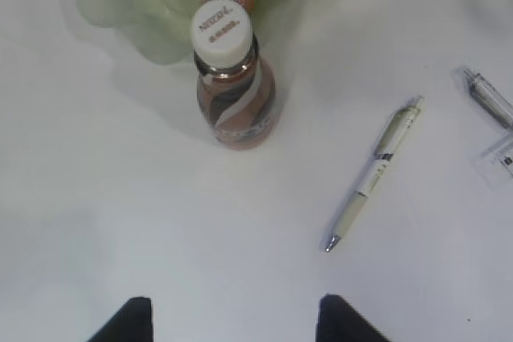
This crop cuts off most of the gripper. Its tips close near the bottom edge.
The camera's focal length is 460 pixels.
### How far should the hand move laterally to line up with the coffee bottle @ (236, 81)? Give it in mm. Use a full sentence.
The left/right displacement of the coffee bottle @ (236, 81) relative to the tool tip is 3mm to the right.

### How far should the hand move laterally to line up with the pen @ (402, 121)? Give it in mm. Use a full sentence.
The left/right displacement of the pen @ (402, 121) relative to the tool tip is 139mm to the right.

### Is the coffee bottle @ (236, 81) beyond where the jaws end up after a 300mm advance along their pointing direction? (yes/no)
No.

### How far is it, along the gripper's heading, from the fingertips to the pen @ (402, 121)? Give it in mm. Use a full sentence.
Along the tool axis, the pen @ (402, 121) sits beyond the tool tip by 275mm.

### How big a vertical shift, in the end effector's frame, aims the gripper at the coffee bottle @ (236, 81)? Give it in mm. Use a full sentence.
Seen from the wrist camera, the coffee bottle @ (236, 81) sits off the gripper axis vertically, at 46mm up.

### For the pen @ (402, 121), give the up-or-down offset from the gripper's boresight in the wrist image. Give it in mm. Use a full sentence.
In the wrist view, the vertical jog that puts the tool tip in line with the pen @ (402, 121) is 4mm up.

